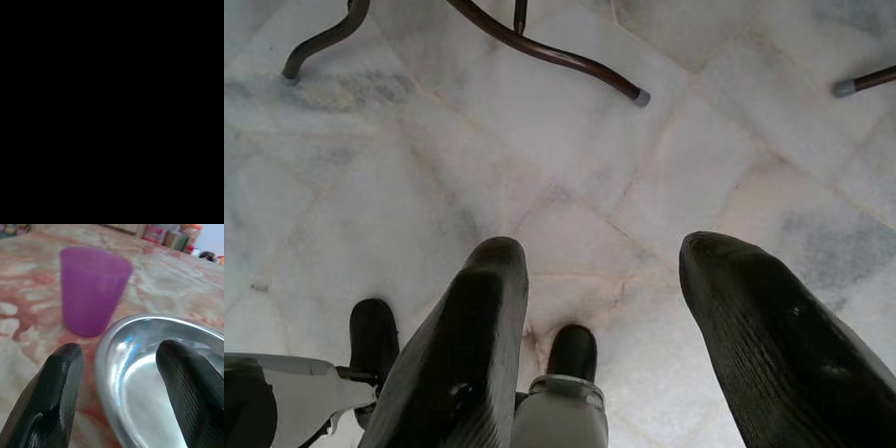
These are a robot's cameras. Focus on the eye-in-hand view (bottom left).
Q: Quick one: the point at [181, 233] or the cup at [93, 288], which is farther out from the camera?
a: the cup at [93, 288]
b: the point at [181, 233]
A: b
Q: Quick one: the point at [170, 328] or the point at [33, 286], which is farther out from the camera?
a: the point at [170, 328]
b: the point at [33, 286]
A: b
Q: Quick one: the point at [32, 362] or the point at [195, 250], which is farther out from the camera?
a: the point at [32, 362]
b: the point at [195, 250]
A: b
